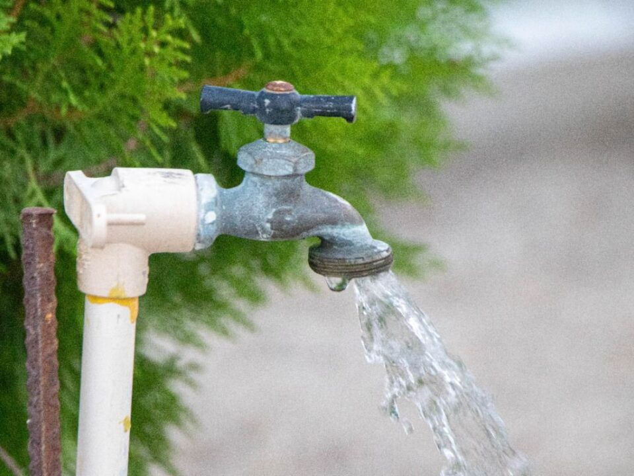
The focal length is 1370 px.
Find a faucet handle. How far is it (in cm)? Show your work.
Position in the image: (278, 103)
Endpoints: (200, 98), (356, 108)
Size in the image = sqrt((356 - 200)**2 + (108 - 98)**2) = 156 px
Real size ~ 5.0 cm
Distance from the camera = focal length * real size / size in the image = 1370 * 5.0 / 156 = 43.9 cm
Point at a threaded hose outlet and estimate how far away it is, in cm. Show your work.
Position in the image: (350, 259)
Endpoints: (308, 260), (393, 258)
Size in the image = sqrt((393 - 308)**2 + (260 - 258)**2) = 85 px
Real size ~ 2.8 cm
Distance from the camera = focal length * real size / size in the image = 1370 * 2.8 / 85 = 45.1 cm
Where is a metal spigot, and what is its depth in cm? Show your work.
Position in the image: (286, 185)
Endpoints: (222, 87), (347, 277)
Size in the image = sqrt((347 - 222)**2 + (277 - 87)**2) = 227 px
Real size ~ 7.4 cm
Distance from the camera = focal length * real size / size in the image = 1370 * 7.4 / 227 = 44.7 cm
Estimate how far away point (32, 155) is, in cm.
56.7
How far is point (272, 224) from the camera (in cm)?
44.7
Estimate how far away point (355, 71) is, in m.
0.562
